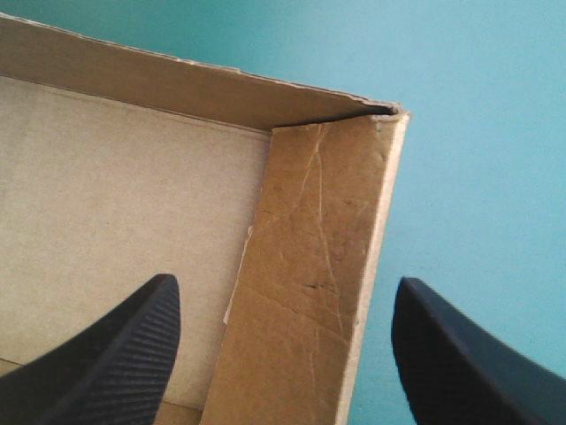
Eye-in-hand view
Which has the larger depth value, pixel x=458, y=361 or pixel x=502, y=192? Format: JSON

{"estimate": "pixel x=502, y=192"}

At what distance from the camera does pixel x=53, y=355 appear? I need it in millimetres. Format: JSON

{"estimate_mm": 79}

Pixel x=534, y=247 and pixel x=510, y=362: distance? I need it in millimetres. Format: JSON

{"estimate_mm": 219}

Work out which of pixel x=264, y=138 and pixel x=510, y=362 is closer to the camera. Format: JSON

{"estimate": "pixel x=510, y=362"}

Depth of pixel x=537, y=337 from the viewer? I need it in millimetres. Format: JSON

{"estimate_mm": 264}

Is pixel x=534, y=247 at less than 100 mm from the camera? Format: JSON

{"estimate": false}

